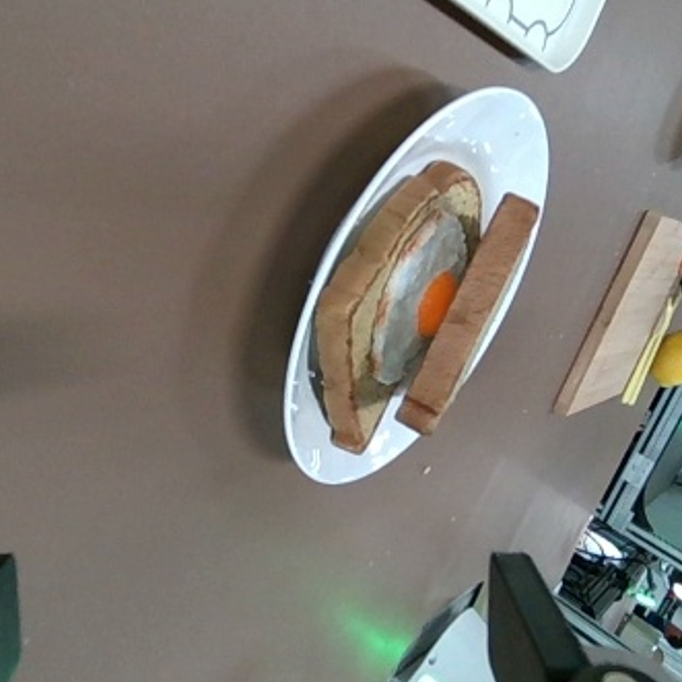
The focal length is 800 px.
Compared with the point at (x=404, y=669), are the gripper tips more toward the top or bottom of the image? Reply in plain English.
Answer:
The gripper tips are closer to the top edge than the point at (x=404, y=669).
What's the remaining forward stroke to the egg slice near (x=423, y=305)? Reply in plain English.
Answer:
Around 9.1 in forward.
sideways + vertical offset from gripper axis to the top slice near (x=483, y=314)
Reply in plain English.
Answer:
You'd move 3.5 in right and 1.0 in up.
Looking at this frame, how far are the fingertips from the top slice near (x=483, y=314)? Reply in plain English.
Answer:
The gap is 8.4 in.
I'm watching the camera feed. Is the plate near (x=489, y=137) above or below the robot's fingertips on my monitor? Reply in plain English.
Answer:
The plate near (x=489, y=137) appears above the robot's fingertips in the picture.
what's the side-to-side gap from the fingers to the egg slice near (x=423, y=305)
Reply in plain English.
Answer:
Looks like 2.7 in right.
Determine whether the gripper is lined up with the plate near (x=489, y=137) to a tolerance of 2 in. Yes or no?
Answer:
no
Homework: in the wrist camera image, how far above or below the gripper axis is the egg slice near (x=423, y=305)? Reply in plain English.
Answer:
Moving 0.9 in up aligns it.
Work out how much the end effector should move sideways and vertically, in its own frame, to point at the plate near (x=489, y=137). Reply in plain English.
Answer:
It's 4.1 in right and 4.3 in up in the gripper's frame.
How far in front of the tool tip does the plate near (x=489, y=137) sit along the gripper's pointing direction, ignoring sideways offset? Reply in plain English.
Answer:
That'd be 10.1 in.
